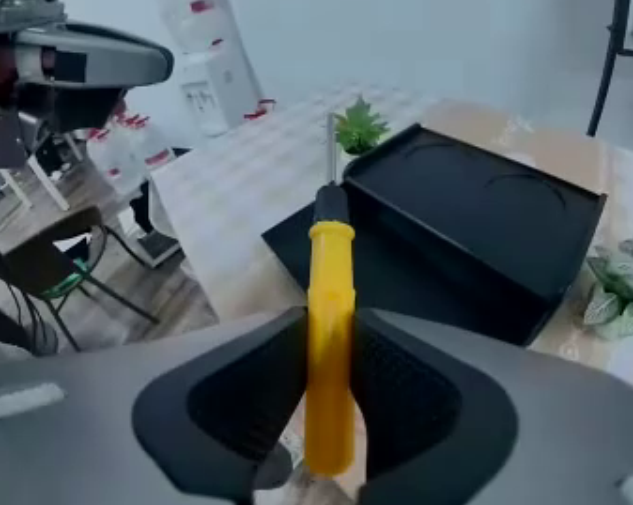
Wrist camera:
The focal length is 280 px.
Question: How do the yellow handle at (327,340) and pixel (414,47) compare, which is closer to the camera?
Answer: yellow handle at (327,340)

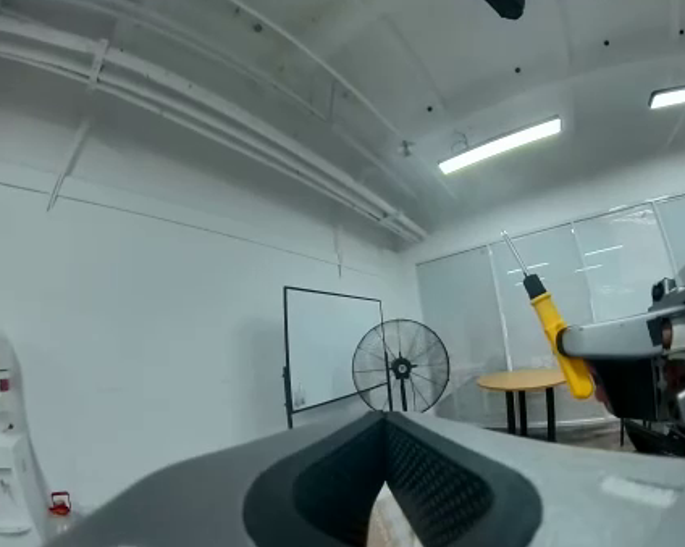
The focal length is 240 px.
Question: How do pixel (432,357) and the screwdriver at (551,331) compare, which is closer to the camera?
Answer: screwdriver at (551,331)

